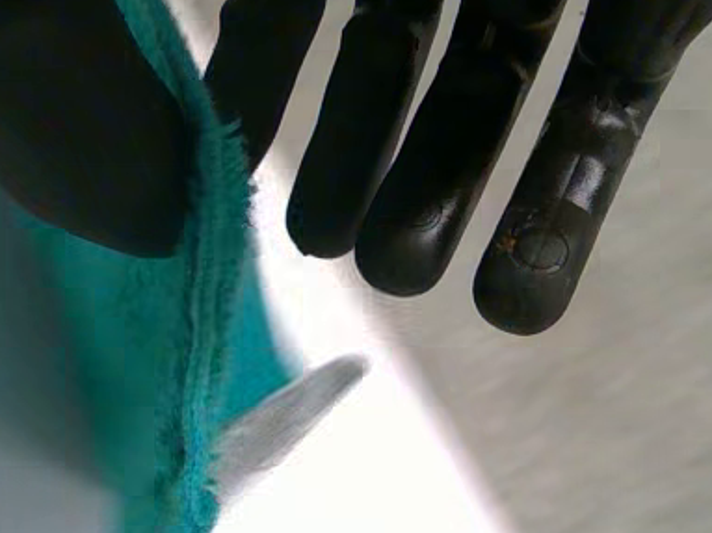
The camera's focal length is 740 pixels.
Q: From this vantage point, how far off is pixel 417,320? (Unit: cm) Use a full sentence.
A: Looking through the camera, pixel 417,320 is about 65.2cm away.
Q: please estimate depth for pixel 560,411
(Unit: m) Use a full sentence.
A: The z-distance from the camera to pixel 560,411 is 0.631m.
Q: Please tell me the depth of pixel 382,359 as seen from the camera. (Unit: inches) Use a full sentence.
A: The depth of pixel 382,359 is 25.9in.
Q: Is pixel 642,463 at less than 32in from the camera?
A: yes
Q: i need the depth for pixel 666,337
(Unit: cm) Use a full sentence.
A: The distance between the lens and pixel 666,337 is 60.0cm.
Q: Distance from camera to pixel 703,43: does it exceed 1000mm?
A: no
